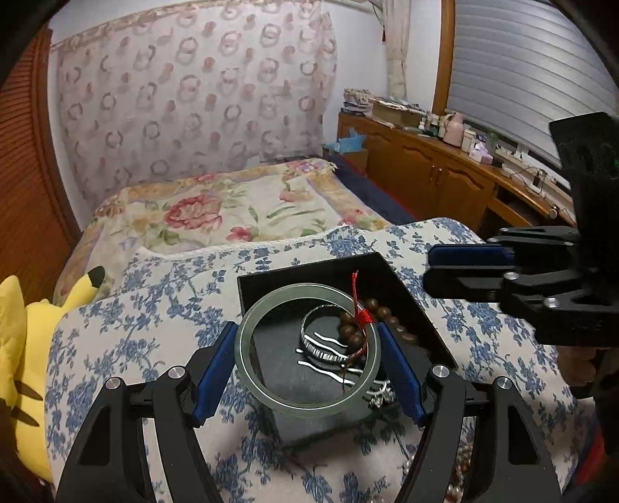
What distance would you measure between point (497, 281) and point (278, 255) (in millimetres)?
241

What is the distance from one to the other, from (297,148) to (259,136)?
36.5 cm

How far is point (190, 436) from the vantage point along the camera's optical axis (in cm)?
4.7

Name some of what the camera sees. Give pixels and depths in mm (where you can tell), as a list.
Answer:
- silver bangle (321, 348)
- open black box (310, 279)
- blue-flowered white cloth (154, 310): 215 mm
- pearl strand (458, 475)
- pale green jade bangle (247, 372)
- yellow plush toy (19, 348)

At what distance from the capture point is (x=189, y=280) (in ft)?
0.82

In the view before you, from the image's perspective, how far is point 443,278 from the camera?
0.11 meters

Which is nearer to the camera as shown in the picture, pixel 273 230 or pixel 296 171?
pixel 273 230

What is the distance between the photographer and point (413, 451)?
0.428 feet

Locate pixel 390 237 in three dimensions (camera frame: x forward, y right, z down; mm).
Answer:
(332, 118, -37)

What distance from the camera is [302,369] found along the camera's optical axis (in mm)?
184

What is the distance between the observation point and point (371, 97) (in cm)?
162.4

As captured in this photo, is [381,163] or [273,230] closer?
[273,230]

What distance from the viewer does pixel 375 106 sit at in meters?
1.50

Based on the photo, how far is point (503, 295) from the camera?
83 millimetres

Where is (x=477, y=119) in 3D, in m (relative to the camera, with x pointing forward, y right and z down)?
(1.186, 1.236, -1.059)

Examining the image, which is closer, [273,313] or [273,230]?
[273,313]

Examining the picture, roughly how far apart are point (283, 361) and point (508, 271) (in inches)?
6.91

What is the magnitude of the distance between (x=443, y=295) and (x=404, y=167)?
1.64m
